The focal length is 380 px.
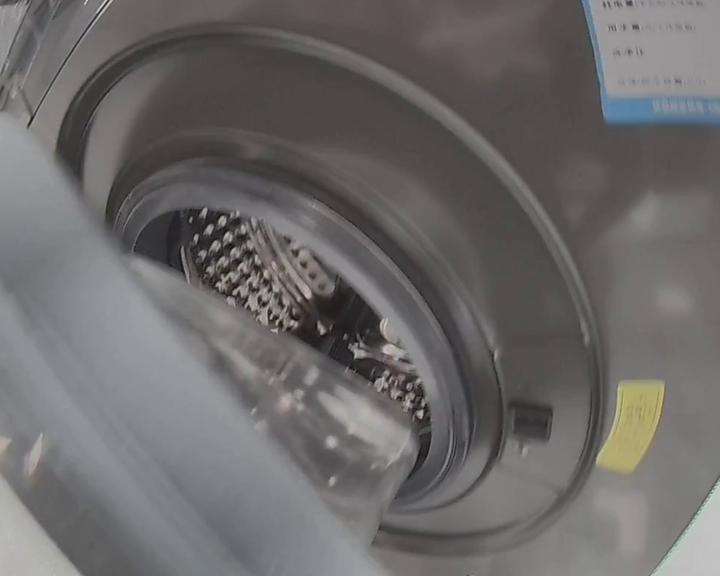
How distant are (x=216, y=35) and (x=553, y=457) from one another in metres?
0.22

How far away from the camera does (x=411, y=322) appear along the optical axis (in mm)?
171

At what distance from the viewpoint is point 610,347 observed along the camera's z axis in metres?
0.13

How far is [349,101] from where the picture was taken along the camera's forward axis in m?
0.13

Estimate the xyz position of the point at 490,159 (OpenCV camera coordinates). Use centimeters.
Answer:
(3.9, -3.9, 11.8)

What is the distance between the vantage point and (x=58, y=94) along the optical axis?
0.18m

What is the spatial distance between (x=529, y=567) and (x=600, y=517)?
3.60 inches

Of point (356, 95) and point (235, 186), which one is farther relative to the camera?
point (235, 186)

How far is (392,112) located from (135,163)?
0.502 ft

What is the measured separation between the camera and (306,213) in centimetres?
16.6

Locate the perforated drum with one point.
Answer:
[233, 248]

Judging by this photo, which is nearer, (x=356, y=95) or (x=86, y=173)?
(x=356, y=95)

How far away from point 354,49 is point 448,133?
38 millimetres

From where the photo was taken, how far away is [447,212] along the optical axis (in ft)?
0.44

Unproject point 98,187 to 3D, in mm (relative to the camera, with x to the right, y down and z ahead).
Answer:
(-169, -77, 225)

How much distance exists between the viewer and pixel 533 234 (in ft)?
0.41

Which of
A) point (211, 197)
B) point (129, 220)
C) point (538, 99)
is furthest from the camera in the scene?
point (129, 220)

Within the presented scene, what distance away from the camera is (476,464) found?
197 mm
